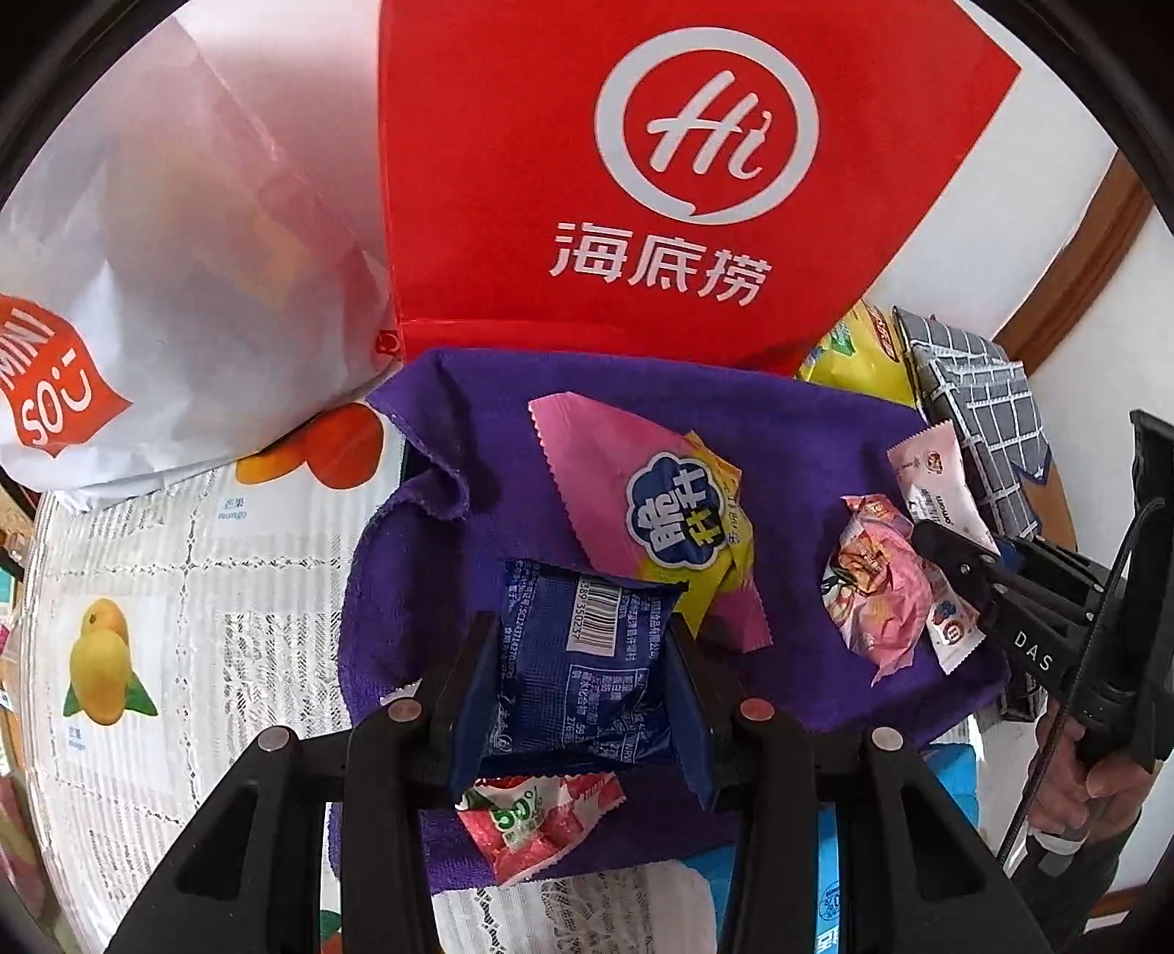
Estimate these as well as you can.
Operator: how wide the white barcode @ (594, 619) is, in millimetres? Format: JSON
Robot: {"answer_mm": 12}
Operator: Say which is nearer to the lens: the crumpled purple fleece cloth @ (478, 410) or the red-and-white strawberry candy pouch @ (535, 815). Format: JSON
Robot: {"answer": "red-and-white strawberry candy pouch"}
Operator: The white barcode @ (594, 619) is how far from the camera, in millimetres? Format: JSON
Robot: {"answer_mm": 113}
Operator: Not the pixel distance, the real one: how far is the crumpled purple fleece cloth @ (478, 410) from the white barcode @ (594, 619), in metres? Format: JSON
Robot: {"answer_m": 0.128}
